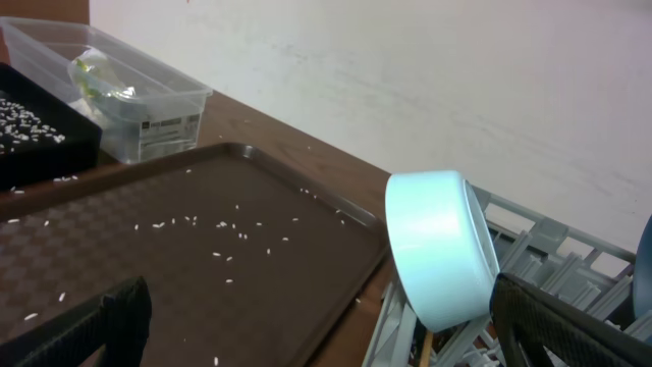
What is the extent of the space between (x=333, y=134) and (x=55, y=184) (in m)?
0.45

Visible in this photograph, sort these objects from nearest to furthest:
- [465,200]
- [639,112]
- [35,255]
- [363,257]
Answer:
[465,200], [35,255], [363,257], [639,112]

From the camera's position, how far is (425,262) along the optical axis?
0.20 meters

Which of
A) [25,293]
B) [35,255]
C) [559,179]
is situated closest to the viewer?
[25,293]

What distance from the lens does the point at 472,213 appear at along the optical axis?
0.21 m

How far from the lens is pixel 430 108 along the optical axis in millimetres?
573

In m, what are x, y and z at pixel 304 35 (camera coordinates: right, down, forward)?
(-0.036, -0.281, 0.633)

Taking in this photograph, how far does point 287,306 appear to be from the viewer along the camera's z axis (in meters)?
0.30

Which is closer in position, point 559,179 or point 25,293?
point 25,293

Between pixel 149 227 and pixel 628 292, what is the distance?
50.3 cm

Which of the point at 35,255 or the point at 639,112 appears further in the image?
the point at 639,112

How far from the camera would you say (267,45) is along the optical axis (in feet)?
2.21

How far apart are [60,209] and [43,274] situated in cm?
8.6

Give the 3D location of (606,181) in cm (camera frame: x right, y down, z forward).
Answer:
(42.9, 0.0, 49.4)

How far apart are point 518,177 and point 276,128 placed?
44.6 cm

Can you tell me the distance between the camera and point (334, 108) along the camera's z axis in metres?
0.65

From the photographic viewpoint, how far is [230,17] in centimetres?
69.1

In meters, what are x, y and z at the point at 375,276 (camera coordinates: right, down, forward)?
(0.059, 0.107, 0.374)

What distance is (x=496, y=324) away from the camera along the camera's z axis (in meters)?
0.09

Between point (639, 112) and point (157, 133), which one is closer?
point (157, 133)

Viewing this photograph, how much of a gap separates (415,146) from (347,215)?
0.22 metres

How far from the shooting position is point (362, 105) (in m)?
0.62

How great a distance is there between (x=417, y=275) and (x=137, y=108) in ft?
1.16
